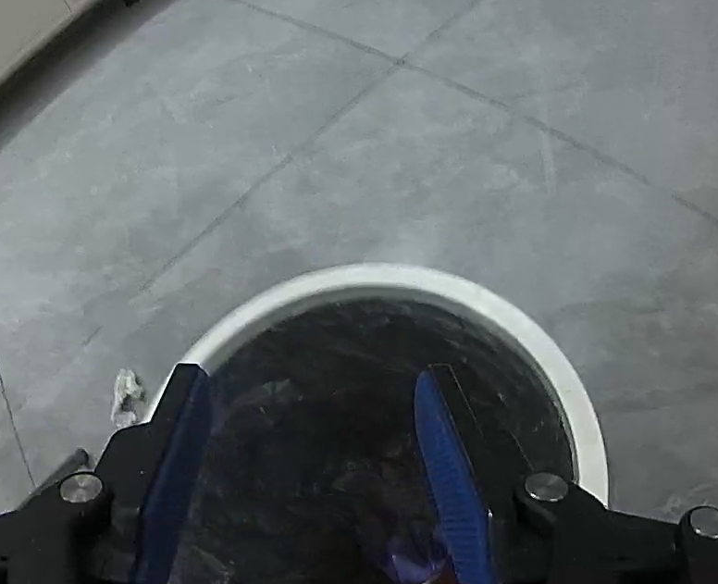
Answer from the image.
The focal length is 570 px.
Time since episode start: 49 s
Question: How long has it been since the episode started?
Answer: It has been 49 s since the episode started.

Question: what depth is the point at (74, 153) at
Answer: 103.7 cm

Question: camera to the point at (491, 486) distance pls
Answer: 8.8 cm

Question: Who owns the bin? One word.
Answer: Unknown

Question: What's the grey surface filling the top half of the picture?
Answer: Tiled floor

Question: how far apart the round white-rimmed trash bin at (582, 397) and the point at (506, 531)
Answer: 19.2 cm

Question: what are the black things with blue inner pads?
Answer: Gripper fingers

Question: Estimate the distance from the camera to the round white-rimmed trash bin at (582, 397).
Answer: 25.2 cm

